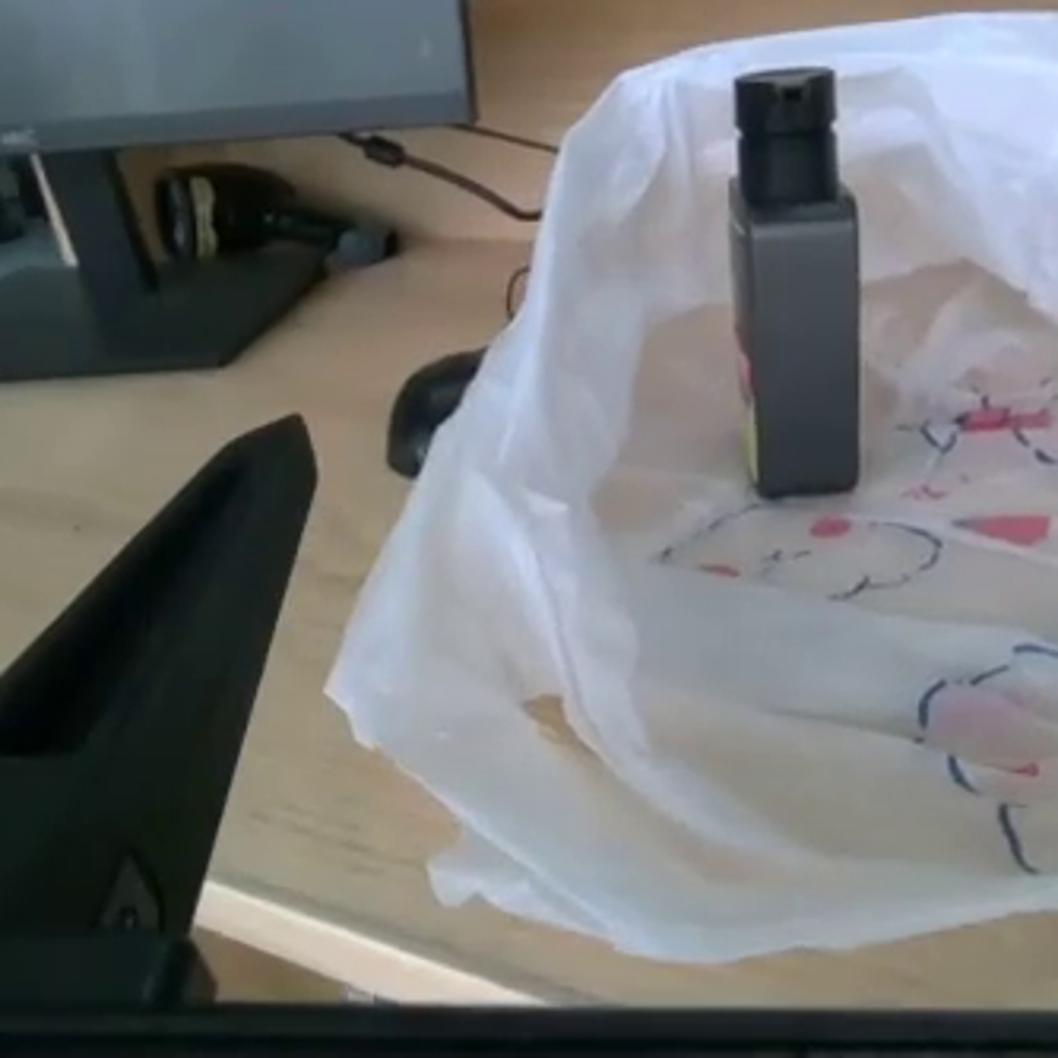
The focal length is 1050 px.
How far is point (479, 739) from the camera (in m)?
0.236
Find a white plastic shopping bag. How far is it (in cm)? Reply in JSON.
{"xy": [907, 711], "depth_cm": 25.9}
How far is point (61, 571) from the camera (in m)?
0.380
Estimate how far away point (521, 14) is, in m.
0.606
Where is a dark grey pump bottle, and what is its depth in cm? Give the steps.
Location: (793, 293)
Opposite edges: (781, 72), (812, 495)
Apparent size = √((812 - 781)² + (495 - 72)²) = 424 px
Real size ≈ 14.0 cm
Depth = focal length × real size / apparent size = 1050 × 14.0 / 424 = 34.7 cm
